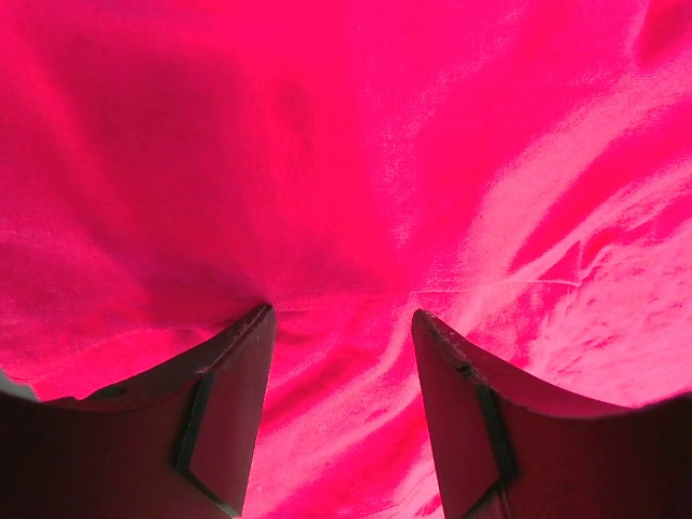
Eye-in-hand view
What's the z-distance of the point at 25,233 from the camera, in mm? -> roughly 115 mm
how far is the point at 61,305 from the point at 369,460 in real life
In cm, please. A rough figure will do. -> roughly 16 cm
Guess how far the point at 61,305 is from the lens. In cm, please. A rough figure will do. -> roughly 13 cm
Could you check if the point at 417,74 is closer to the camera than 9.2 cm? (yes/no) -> no
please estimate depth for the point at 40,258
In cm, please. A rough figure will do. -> roughly 12 cm
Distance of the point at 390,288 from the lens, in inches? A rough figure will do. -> roughly 6 in
